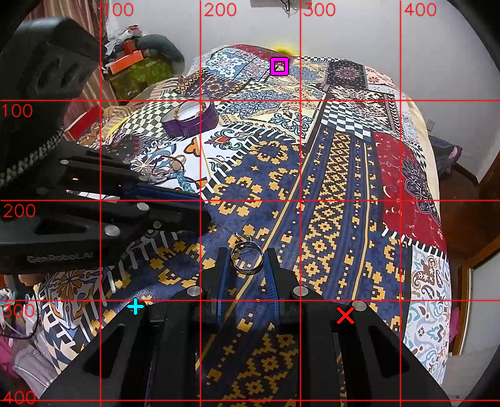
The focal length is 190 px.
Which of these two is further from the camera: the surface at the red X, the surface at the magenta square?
The surface at the magenta square
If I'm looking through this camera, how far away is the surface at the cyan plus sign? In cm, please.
Approx. 6 cm
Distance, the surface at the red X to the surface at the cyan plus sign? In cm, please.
Approx. 9 cm
